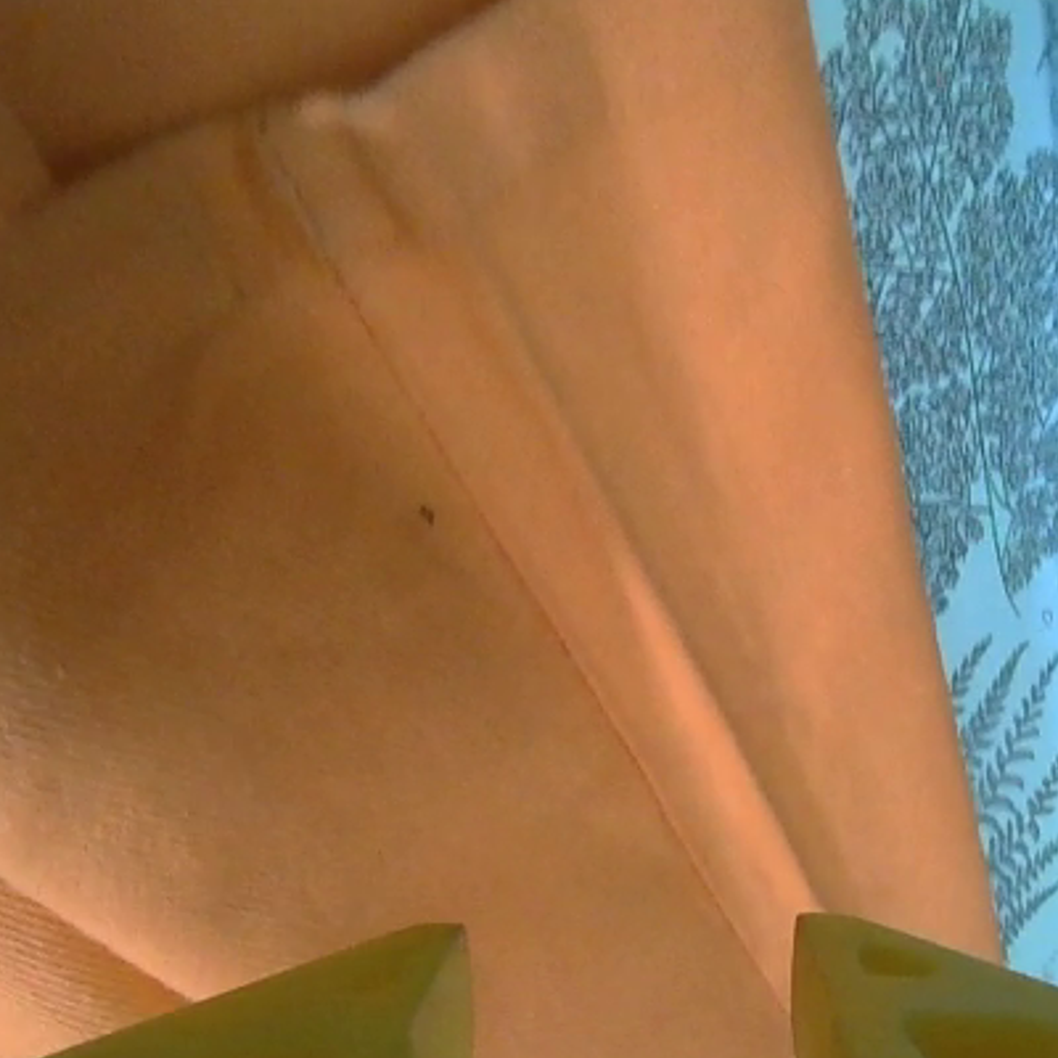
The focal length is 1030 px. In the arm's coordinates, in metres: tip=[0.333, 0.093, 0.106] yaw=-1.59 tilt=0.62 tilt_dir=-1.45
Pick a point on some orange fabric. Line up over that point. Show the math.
Orange fabric: pixel (324, 525)
Where the gripper would land: (339, 690)
Gap right in the image ≈ 0.003 m
Gap up in the image ≈ 0.023 m
Image right, in the arm's axes = (cos(yaw), sin(yaw)) = (cos(-1.59), sin(-1.59)) = (-0.019, -1.000)
Image up, in the arm's axes = (-sin(yaw), cos(yaw)) = (1.000, -0.019)
Move = gap right × image right + gap up × image up = 0.003 × (-0.019, -1.000) + 0.023 × (1.000, -0.019) = (0.023, -0.003) m
New position = tip + move = (0.333, 0.093) + (0.023, -0.003) = (0.356, 0.090) m
Length of the move = √(0.023² + (-0.003)²) = 0.023 m
Lined up to begin with (within 0.02 m)? 0.023 ≥ 0.02, so no
